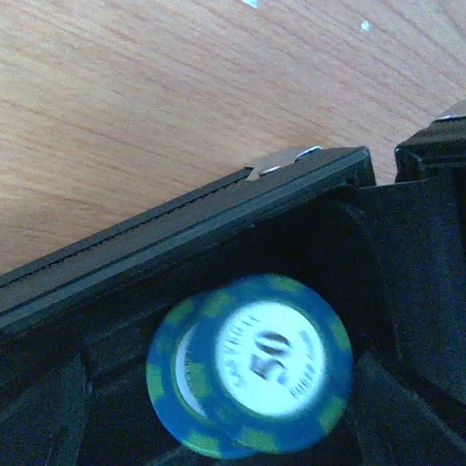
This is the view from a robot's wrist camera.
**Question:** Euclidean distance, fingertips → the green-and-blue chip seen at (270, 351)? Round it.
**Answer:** 2cm

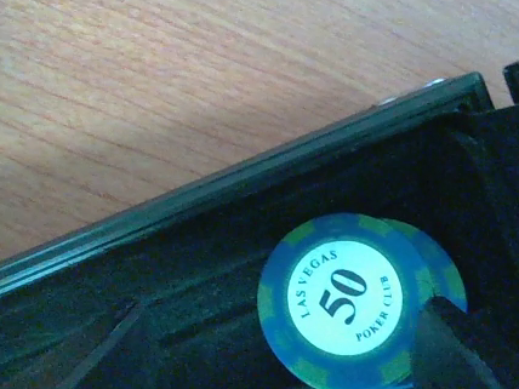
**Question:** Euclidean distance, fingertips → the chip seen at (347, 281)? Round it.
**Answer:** 2cm

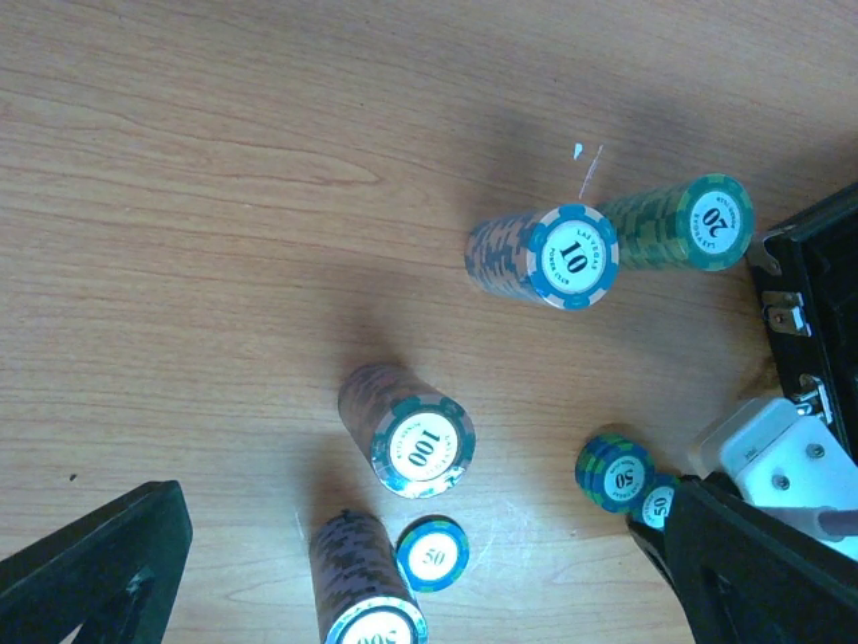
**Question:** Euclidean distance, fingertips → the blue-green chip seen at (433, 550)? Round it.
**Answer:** 19cm

